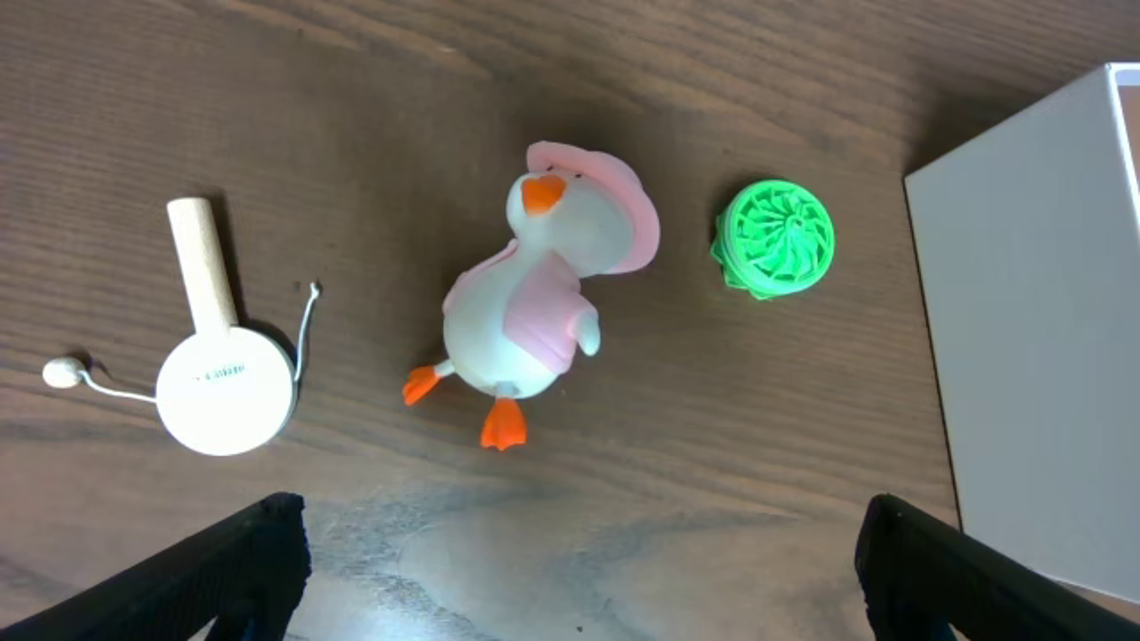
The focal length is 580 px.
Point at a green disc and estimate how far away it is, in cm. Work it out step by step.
Position in the image: (773, 246)
Edges: (721, 265), (825, 213)
Size in the image = √((825 − 721)² + (265 − 213)²) = 116 px
Real size ≈ 5.2 cm
Depth = focal length × real size ÷ size in the image = 580 × 5.2 ÷ 116 = 26.0 cm
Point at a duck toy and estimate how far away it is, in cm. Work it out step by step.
Position in the image: (521, 319)
Edges: (485, 392), (615, 159)
Size in the image = √((615 − 485)² + (392 − 159)²) = 267 px
Real size ≈ 10.2 cm
Depth = focal length × real size ÷ size in the image = 580 × 10.2 ÷ 267 = 22.2 cm
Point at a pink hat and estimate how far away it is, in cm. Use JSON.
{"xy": [547, 154], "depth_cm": 22.9}
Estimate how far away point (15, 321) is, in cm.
22.7
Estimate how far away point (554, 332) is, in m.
0.21
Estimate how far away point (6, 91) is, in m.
0.24
